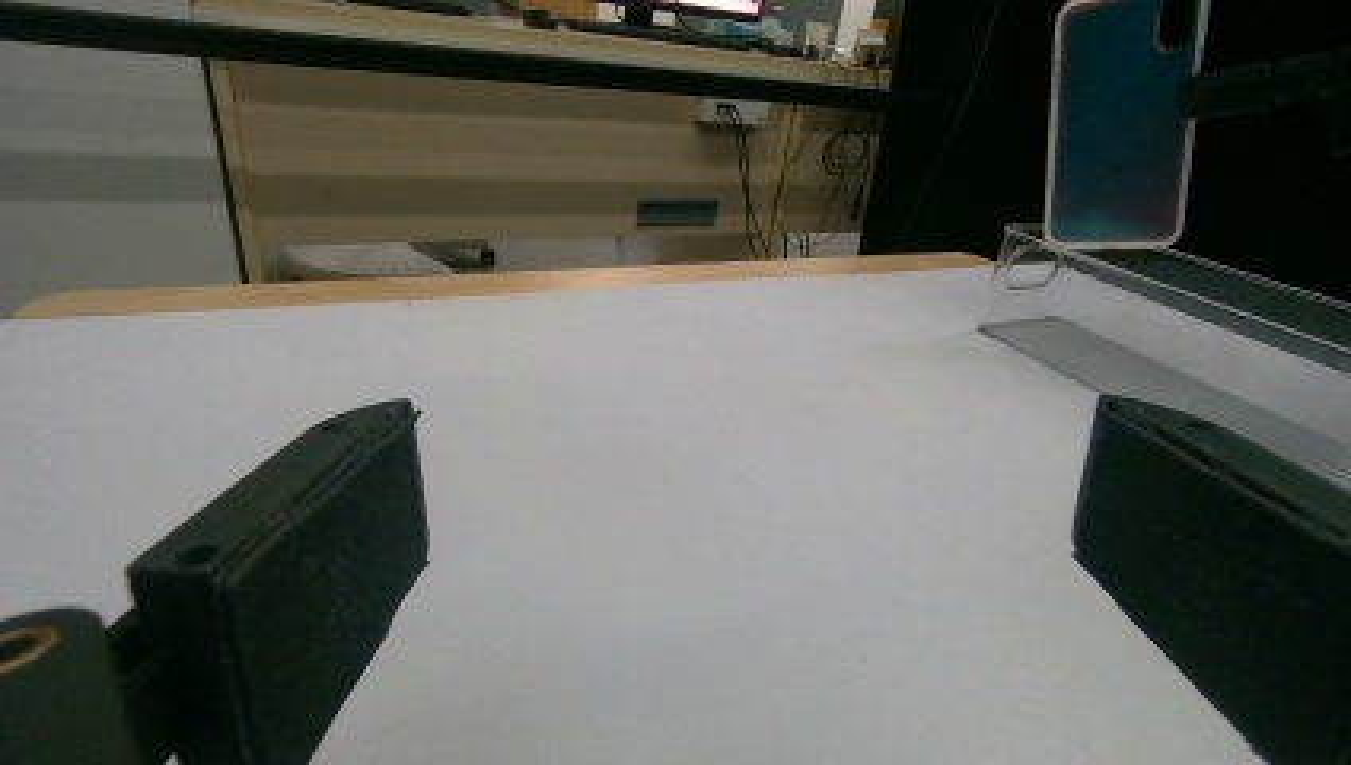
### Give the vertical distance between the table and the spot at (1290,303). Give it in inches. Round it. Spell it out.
Three inches.

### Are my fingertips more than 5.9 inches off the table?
Nope.

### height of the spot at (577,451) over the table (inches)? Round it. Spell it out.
Zero inches.

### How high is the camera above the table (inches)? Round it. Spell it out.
Seven inches.

